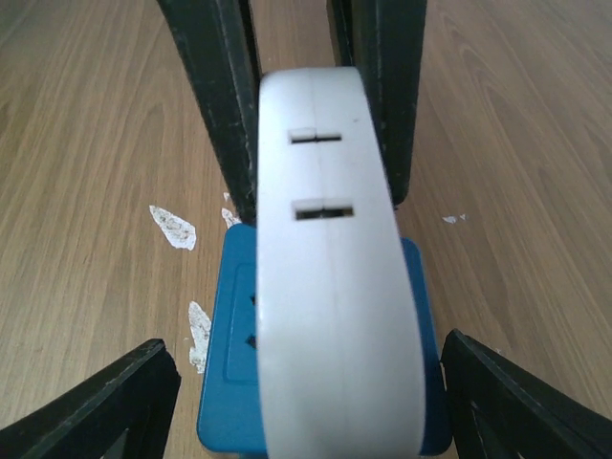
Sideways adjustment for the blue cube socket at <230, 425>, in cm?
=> left 1.7 centimeters
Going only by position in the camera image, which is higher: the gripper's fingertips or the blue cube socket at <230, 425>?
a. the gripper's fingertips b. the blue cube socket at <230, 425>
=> a
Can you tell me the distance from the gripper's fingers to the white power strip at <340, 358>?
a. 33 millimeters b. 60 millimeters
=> b
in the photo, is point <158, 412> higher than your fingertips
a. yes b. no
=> b
